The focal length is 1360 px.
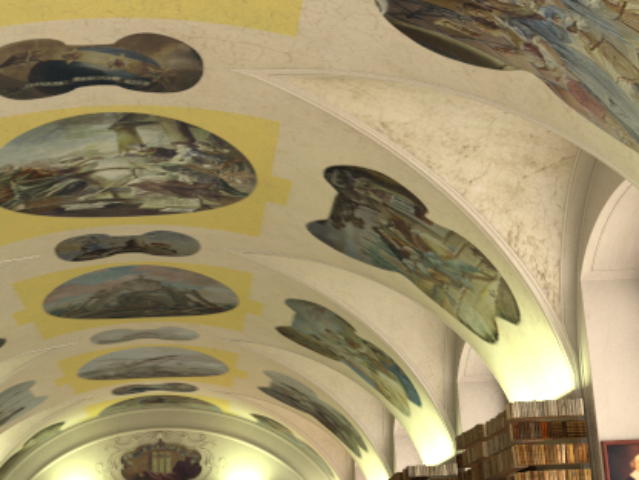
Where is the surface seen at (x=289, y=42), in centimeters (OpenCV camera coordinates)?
(-31, -202, 1402)

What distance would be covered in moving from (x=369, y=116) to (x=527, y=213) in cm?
237

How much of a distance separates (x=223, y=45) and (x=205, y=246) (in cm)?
852

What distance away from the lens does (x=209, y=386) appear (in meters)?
37.1

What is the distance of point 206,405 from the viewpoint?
40.7 m

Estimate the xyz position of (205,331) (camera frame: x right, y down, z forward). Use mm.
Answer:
(-2499, 1994, 29609)

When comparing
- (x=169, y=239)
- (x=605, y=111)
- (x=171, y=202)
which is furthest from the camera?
(x=169, y=239)

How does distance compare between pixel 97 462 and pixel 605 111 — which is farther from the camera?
pixel 97 462

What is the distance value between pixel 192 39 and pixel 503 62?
11.2ft

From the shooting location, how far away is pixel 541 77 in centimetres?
1255

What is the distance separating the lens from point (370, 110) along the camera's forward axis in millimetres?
15460

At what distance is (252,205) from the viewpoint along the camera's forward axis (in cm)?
1983

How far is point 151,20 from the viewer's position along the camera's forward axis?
1384cm

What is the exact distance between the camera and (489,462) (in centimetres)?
1760

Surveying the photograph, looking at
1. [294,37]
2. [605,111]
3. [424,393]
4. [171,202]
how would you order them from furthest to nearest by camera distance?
[424,393], [171,202], [294,37], [605,111]

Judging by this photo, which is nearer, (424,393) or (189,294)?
(424,393)

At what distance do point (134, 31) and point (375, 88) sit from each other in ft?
8.99

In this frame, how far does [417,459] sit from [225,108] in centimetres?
1728

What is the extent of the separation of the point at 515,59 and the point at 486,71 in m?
0.55

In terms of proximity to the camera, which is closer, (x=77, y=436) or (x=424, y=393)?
(x=424, y=393)

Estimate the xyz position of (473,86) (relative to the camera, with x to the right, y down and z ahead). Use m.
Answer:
(1.48, -1.48, 13.48)

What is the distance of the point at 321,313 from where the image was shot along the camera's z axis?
81.5 ft

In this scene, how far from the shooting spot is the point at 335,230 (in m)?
19.8
